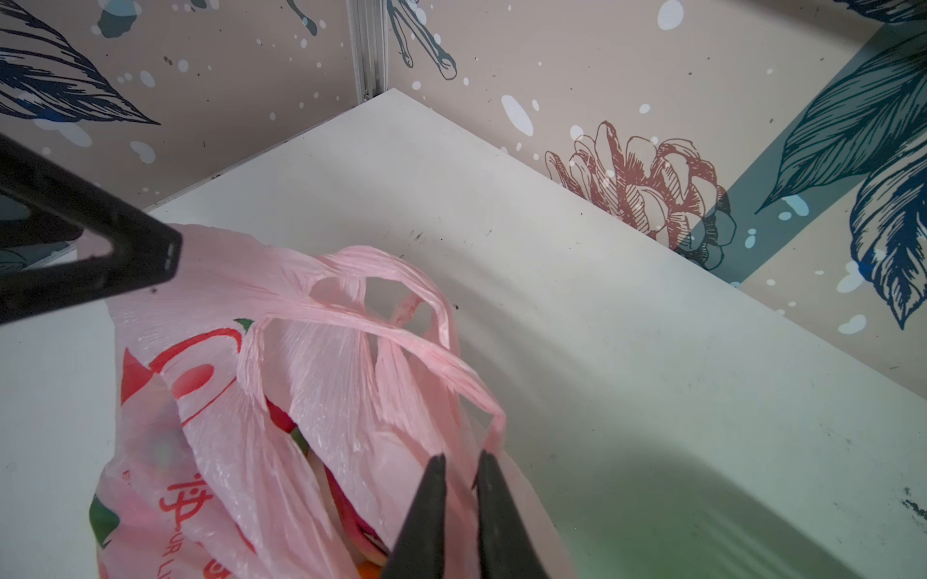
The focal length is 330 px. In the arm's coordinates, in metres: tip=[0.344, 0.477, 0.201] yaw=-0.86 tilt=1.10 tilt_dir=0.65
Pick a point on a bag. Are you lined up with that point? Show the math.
Bag: at (249, 360)
Where the gripper would land, going straight down: (458, 470)
Gap right in the image ≈ -0.090 m
Gap up in the image ≈ 0.046 m
Image right, in the arm's axes = (cos(yaw), sin(yaw)) = (cos(-0.86), sin(-0.86)) = (0.652, -0.758)
Image up, in the arm's axes = (-sin(yaw), cos(yaw)) = (0.758, 0.652)
Move = gap right · image right + gap up · image up = -0.090 · (0.652, -0.758) + 0.046 · (0.758, 0.652) = (-0.024, 0.098) m
Target = tip + move = (0.344, 0.477) + (-0.024, 0.098) = (0.320, 0.575) m
Distance to move = √((-0.024)² + 0.098²) = 0.101 m
Lined up (within 0.02 m)? 0.101 ≥ 0.02, so no
